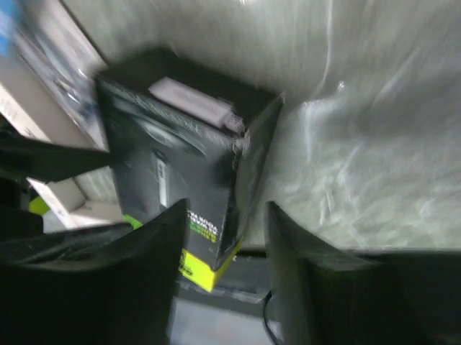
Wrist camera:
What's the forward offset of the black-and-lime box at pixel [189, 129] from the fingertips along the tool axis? 23 mm
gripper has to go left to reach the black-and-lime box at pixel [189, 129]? Yes
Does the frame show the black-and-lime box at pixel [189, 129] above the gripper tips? Yes
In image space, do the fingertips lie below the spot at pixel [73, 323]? No
